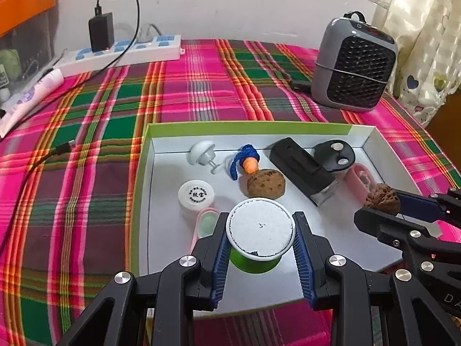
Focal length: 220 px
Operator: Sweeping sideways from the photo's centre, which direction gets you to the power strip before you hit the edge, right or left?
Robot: Left.
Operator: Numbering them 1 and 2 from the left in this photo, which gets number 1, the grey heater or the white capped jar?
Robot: The white capped jar.
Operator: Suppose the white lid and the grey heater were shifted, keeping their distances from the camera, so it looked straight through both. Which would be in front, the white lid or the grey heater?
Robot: The white lid.
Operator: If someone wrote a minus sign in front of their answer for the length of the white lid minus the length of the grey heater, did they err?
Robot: No.
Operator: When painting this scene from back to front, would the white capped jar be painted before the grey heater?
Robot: No.
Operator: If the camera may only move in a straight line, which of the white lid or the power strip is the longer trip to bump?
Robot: The power strip.
